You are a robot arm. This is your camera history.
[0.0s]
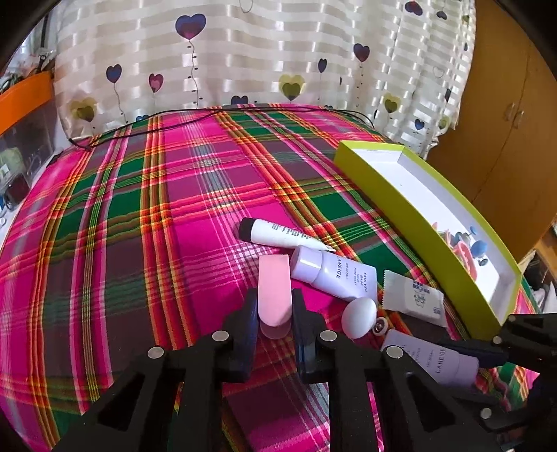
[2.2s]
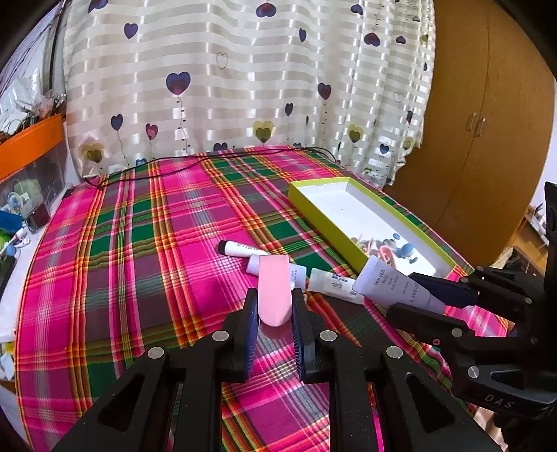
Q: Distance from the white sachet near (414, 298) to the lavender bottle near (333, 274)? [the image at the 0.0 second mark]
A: 7.4 centimeters
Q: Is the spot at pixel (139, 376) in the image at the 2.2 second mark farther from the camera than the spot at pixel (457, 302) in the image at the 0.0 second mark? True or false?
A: false
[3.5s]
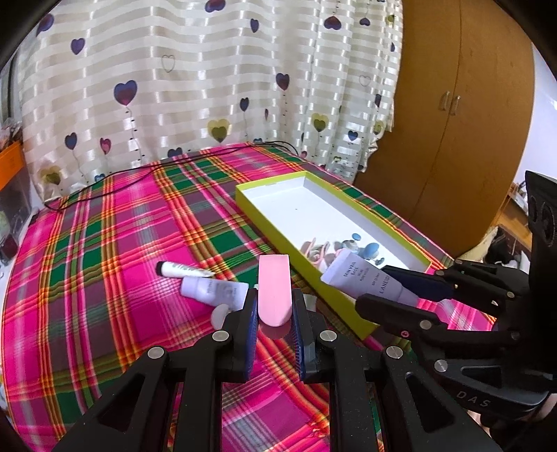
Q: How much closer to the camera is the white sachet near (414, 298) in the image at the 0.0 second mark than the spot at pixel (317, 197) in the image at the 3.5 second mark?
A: 25.6 centimeters
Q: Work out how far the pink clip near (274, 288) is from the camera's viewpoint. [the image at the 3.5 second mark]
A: 11.6 centimeters
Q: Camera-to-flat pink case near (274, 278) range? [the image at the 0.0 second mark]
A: 11.8 centimeters
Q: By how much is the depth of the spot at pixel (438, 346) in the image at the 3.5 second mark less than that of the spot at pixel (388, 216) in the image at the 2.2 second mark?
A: 28.7 centimeters
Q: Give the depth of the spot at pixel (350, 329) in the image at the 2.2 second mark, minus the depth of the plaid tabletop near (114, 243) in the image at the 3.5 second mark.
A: -5.1 centimeters
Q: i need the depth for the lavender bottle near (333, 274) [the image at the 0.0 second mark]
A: 13.1 centimeters
